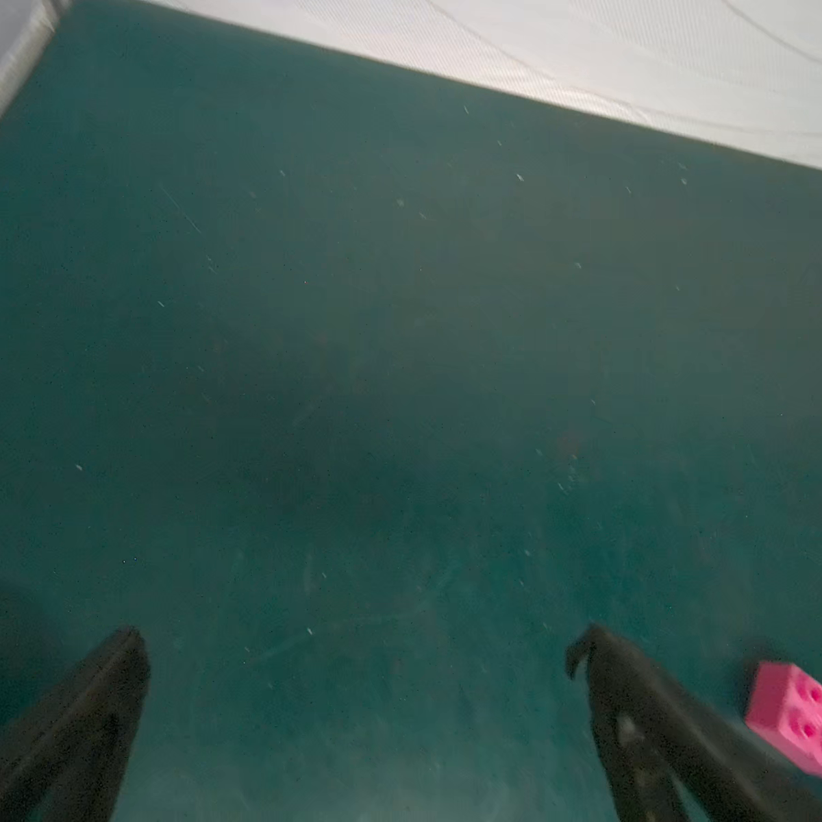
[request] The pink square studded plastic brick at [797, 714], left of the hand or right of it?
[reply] It's right for the pink square studded plastic brick at [797, 714].
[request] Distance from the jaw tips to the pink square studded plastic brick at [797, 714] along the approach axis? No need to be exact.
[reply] 7 cm from the fingertips.
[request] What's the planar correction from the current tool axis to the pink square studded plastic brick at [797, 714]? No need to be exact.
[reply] To center the pink square studded plastic brick at [797, 714] on the tool axis, the gripper moves 20 cm right and 13 cm down.
